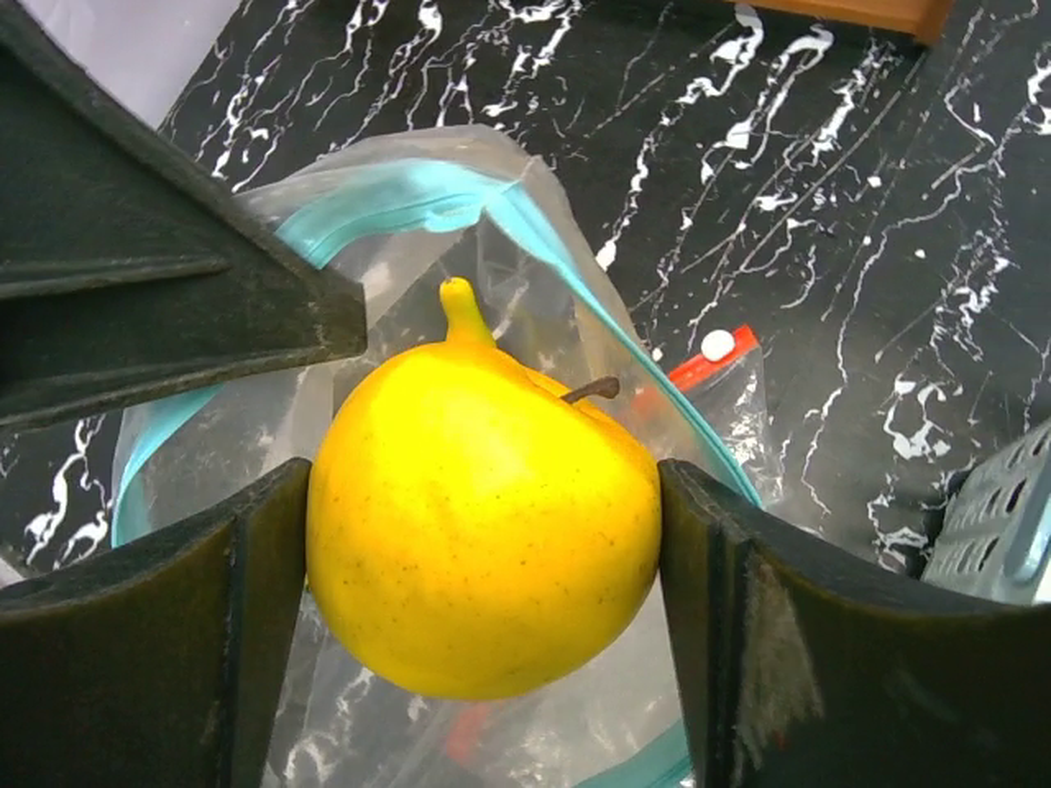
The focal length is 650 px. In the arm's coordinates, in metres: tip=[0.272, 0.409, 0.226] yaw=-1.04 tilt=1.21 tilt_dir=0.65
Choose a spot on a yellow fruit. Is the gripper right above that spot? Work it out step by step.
Yellow fruit: at (483, 513)
Where the gripper would land: (491, 472)
Offset right in the picture ≈ 0.010 m
Offset up in the picture ≈ -0.014 m
Picture right, in the arm's axes = (cos(yaw), sin(yaw)) = (cos(-1.04), sin(-1.04)) = (0.506, -0.862)
Picture up, in the arm's axes = (-sin(yaw), cos(yaw)) = (0.862, 0.506)
Move = offset right · picture right + offset up · picture up = 0.010 · (0.506, -0.862) + (-0.014) · (0.862, 0.506) = (-0.007, -0.016) m
New position = tip + move = (0.272, 0.409) + (-0.007, -0.016) = (0.265, 0.393) m
Distance to move = √((-0.007)² + (-0.016)²) = 0.017 m
Lined up (within 0.02 m)? 0.017 < 0.02, so yes
